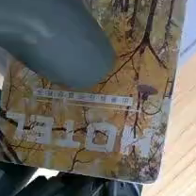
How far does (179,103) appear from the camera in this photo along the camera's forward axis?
221mm

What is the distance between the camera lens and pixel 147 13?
0.119 meters

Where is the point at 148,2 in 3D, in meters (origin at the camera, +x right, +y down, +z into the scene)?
(0.015, -0.027, 0.119)

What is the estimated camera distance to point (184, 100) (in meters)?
0.221

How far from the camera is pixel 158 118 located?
116 mm

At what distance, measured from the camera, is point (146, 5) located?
119 millimetres

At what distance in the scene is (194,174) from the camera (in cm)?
25.0

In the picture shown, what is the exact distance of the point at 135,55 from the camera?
118 mm

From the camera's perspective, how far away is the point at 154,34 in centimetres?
11.8

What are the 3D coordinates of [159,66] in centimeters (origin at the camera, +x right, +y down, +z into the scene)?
(1.8, -0.9, 11.7)
